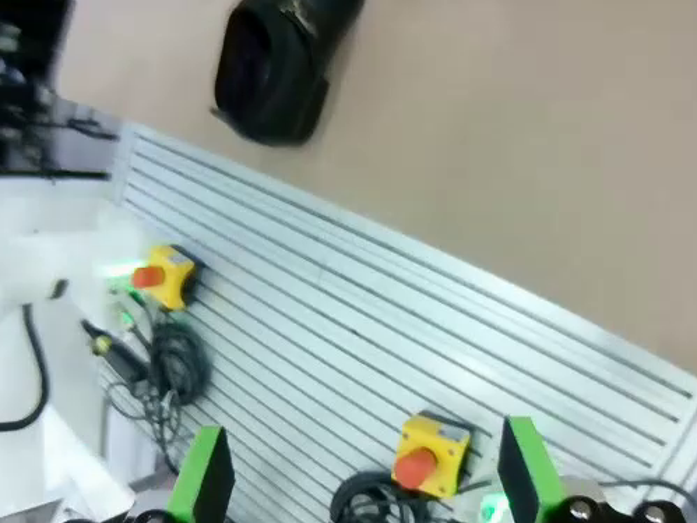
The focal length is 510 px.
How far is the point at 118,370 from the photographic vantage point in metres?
0.897

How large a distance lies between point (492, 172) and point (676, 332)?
0.199 meters

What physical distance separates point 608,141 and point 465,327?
11.19 inches

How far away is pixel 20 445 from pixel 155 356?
1039 mm

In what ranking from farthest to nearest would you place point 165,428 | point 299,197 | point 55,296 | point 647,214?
point 165,428
point 55,296
point 299,197
point 647,214

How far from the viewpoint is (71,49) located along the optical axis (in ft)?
2.472

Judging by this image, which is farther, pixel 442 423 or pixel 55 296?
pixel 55 296

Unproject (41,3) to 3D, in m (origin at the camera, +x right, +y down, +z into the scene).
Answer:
(-1.185, -1.016, 1.525)

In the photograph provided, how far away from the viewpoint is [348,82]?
1.541 ft

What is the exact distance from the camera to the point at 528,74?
1.245 ft

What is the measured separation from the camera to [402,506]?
604 millimetres

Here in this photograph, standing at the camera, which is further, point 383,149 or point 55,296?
point 55,296

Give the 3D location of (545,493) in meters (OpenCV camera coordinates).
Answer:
(0.045, 0.053, 0.102)

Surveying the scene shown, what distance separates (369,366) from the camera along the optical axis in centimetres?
64.1

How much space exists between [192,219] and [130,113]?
8.30 inches

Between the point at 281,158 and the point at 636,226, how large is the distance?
0.349m

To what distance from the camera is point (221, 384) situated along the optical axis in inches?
31.32

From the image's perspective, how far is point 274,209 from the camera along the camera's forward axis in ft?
2.321

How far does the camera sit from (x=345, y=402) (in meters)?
0.666

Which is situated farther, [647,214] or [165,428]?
[165,428]

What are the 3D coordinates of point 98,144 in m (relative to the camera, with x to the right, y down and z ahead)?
(-1.230, -0.591, 2.253)

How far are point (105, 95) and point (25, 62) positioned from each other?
2396 mm

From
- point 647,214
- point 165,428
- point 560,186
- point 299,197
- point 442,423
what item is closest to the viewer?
point 647,214
